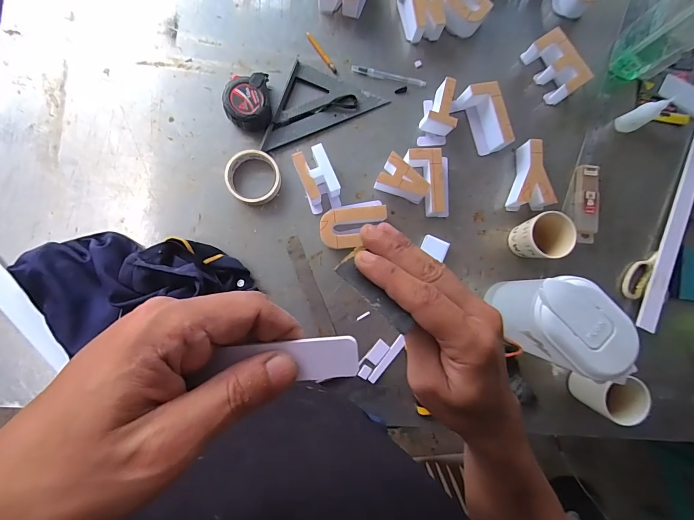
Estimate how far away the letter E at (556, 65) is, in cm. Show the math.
Edge pixels: (535, 40), (573, 92)
Actual span ≈ 11.8 cm
Apparent span = √((573 − 535)² + (92 − 40)²) = 64 px
Focal length ≈ 350 px
Distance = focal length × actual span / apparent span = 350 × 11.8 / 64 = 64.5 cm
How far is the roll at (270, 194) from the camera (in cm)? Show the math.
Edge pixels: (224, 177), (281, 177)
Actual span ≈ 9.8 cm
Apparent span = 281 − 224 = 57 px
Distance = focal length × actual span / apparent span = 350 × 9.8 / 57 = 60.2 cm
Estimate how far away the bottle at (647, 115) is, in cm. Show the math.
Edge pixels: (614, 130), (673, 98)
Actual span ≈ 11.8 cm
Apparent span = √((673 − 614)² + (130 − 98)²) = 67 px
Distance = focal length × actual span / apparent span = 350 × 11.8 / 67 = 61.6 cm
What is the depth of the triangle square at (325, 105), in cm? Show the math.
Edge pixels: (296, 60), (389, 102)
Actual span ≈ 18.3 cm
Apparent span = √((389 − 296)² + (102 − 60)²) = 102 px
Distance = focal length × actual span / apparent span = 350 × 18.3 / 102 = 62.8 cm
